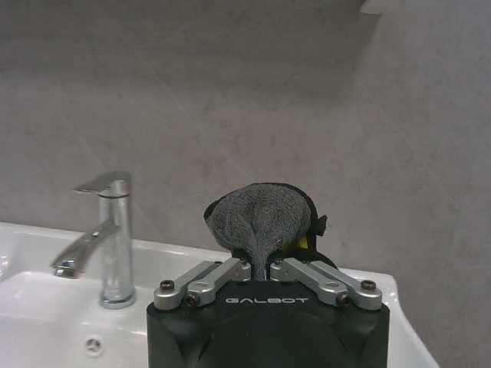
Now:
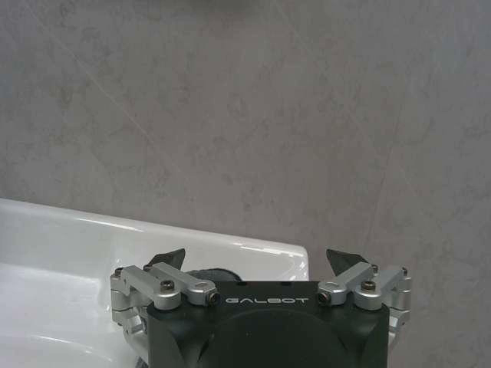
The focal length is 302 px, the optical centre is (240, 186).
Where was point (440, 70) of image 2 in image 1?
out of view
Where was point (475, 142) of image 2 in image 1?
out of view
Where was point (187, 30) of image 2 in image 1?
[297, 115]
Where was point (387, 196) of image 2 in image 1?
[461, 233]
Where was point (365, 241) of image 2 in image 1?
[443, 270]
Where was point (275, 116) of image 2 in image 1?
[366, 175]
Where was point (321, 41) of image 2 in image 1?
[402, 115]
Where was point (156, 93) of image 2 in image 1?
[273, 163]
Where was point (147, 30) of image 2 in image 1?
[267, 118]
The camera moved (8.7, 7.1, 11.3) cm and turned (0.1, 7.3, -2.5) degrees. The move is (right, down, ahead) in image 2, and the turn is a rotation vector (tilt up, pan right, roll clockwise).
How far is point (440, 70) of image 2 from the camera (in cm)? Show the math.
In image 1: out of view, so can't triangulate
Estimated depth ≈ 33.8 cm
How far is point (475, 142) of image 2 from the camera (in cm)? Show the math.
In image 1: out of view, so can't triangulate
Estimated depth ≈ 35.6 cm
